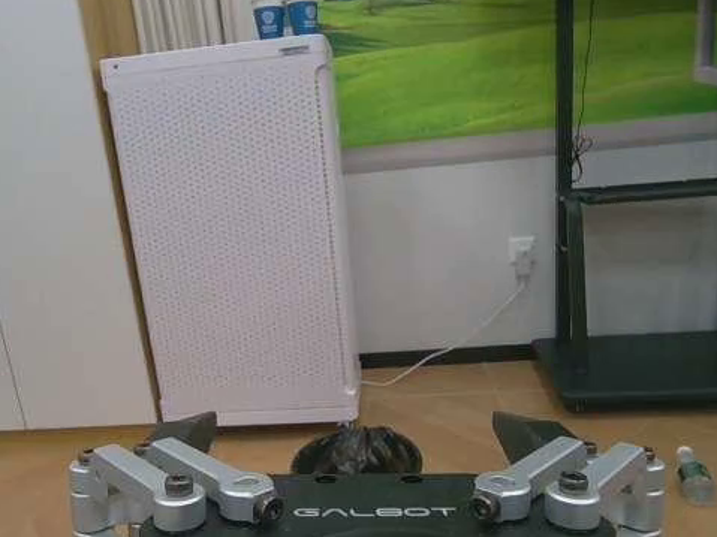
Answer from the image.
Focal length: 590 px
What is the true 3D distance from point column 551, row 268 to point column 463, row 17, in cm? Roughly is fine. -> 86cm
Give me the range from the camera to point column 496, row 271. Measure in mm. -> 2032mm
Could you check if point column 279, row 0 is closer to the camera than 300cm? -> yep
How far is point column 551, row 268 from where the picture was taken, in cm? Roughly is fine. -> 202cm
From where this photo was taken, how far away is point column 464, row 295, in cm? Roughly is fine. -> 206cm
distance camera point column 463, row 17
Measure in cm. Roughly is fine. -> 185cm
